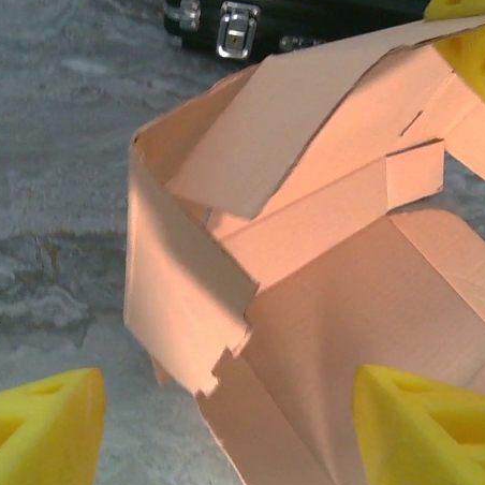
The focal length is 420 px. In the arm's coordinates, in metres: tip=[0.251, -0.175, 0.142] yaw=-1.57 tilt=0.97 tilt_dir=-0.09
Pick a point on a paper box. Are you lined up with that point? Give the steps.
Paper box: at (276, 279)
Spot straight below the gripper: (191, 433)
Gap right in the image ~ 0.043 m
Gap up in the image ~ 0.077 m
Image right, in the arm's axes = (cos(yaw), sin(yaw)) = (cos(-1.57), sin(-1.57)) = (0.001, -1.000)
Image up, in the arm's axes = (-sin(yaw), cos(yaw)) = (1.000, 0.001)
Move = gap right * image right + gap up * image up = 0.043 * (0.001, -1.000) + 0.077 * (1.000, 0.001) = (0.077, -0.043) m
New position = tip + move = (0.251, -0.175) + (0.077, -0.043) = (0.328, -0.218) m
Length of the move = sqrt(0.077**2 + (-0.043)**2) = 0.088 m
Lined up (within 0.02 m)? 0.088 >= 0.02, so no
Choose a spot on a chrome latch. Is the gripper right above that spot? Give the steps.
Chrome latch: at (238, 17)
Spot straight below the gripper: (191, 433)
Gap right in the image ~ 0.018 m
Gap up in the image ~ 0.247 m
Image right, in the arm's axes = (cos(yaw), sin(yaw)) = (cos(-1.57), sin(-1.57)) = (0.001, -1.000)
Image up, in the arm's axes = (-sin(yaw), cos(yaw)) = (1.000, 0.001)
Move = gap right * image right + gap up * image up = 0.018 * (0.001, -1.000) + 0.247 * (1.000, 0.001) = (0.247, -0.018) m
New position = tip + move = (0.251, -0.175) + (0.247, -0.018) = (0.498, -0.193) m
Length of the move = sqrt(0.247**2 + (-0.018)**2) = 0.248 m
Lined up (within 0.02 m)? 0.248 >= 0.02, so no
